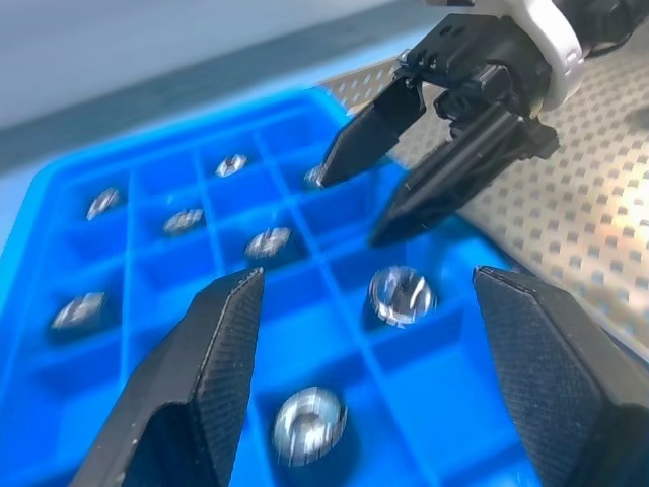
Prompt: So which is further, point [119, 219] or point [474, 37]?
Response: point [119, 219]

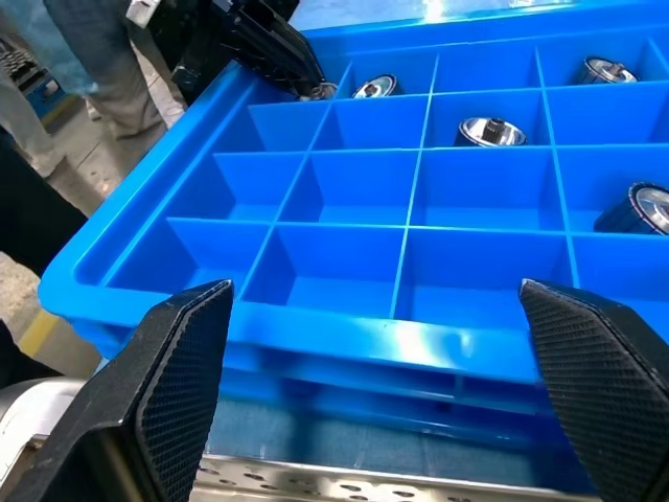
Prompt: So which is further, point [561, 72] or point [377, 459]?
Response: point [561, 72]

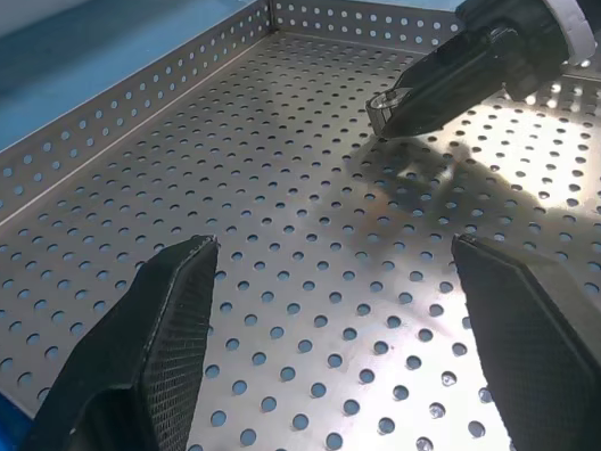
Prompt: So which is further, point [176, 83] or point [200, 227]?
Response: point [176, 83]

